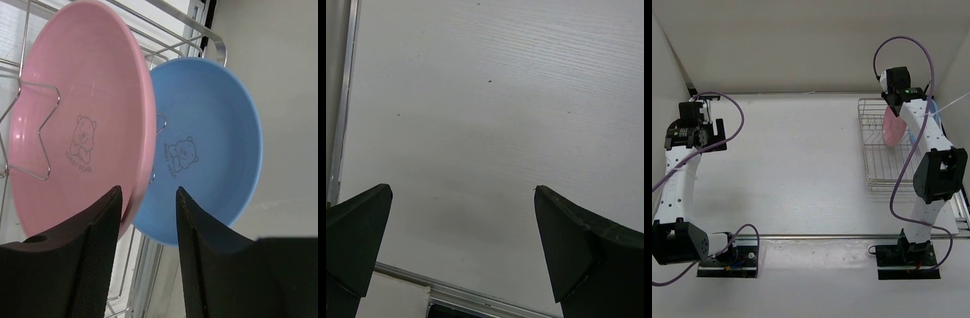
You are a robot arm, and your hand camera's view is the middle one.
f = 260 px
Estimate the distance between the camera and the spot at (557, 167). Around 35.3 cm.
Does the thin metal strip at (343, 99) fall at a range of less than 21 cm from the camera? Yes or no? No.
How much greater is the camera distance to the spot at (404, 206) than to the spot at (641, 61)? Around 6.7 cm.
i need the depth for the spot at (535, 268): Around 38.3 cm.
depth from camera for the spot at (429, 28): Around 33.8 cm.
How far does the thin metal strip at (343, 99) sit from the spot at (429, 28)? Around 16.3 cm.
